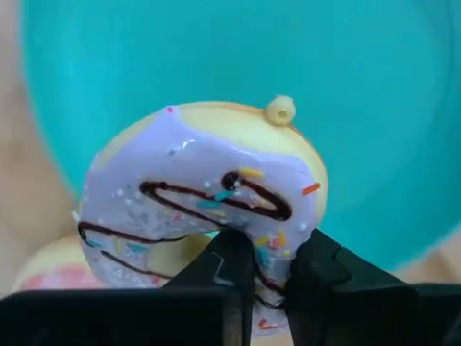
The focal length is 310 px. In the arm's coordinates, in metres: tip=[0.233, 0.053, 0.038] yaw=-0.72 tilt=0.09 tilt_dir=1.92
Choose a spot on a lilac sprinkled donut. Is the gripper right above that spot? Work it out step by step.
Lilac sprinkled donut: at (205, 183)
Spot straight below the gripper: (270, 176)
Gap right in the image ~ -0.017 m
Gap up in the image ~ 0.027 m, ignoring height (the point only appears below the landing spot because of the viewpoint)
Image right, in the arm's axes = (cos(yaw), sin(yaw)) = (cos(-0.72), sin(-0.72)) = (0.752, -0.659)
Image up, in the arm's axes = (-sin(yaw), cos(yaw)) = (0.659, 0.752)
Move = gap right * image right + gap up * image up = -0.017 * (0.752, -0.659) + 0.027 * (0.659, 0.752) = (0.005, 0.032) m
New position = tip + move = (0.233, 0.053) + (0.005, 0.032) = (0.238, 0.085) m
Length of the move = sqrt(0.005**2 + 0.032**2) = 0.032 m
Lined up (within 0.02 m)? 0.032 >= 0.02, so no
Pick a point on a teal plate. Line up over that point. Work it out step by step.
Teal plate: at (386, 86)
Spot straight below the gripper: (270, 176)
Gap right in the image ~ 0.051 m
Gap up in the image ~ 0.045 m
Image right, in the arm's axes = (cos(yaw), sin(yaw)) = (cos(-0.72), sin(-0.72)) = (0.752, -0.659)
Image up, in the arm's axes = (-sin(yaw), cos(yaw)) = (0.659, 0.752)
Move = gap right * image right + gap up * image up = 0.051 * (0.752, -0.659) + 0.045 * (0.659, 0.752) = (0.068, 0.000) m
New position = tip + move = (0.233, 0.053) + (0.068, 0.000) = (0.301, 0.053) m
Length of the move = sqrt(0.068**2 + 0.000**2) = 0.068 m
Lined up before moving (within 0.02 m)? 0.068 >= 0.02, so no
